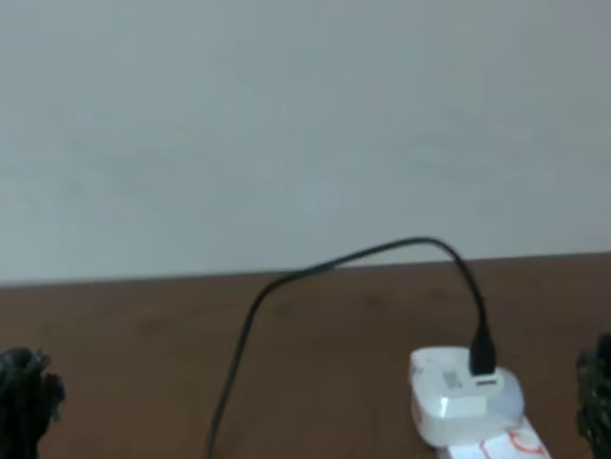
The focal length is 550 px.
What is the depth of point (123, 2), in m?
0.555
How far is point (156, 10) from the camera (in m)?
0.559
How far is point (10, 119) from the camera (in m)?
0.587
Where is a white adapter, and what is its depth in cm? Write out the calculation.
Pixel: (466, 406)
Endpoints: (413, 398), (522, 392)
Size in pixels = √((522 - 413)² + (398 - 392)²) = 109 px
True size ≈ 7.0 cm
Distance from the camera = focal length · true size / size in pixels = 550 · 7.0 / 109 = 35.3 cm
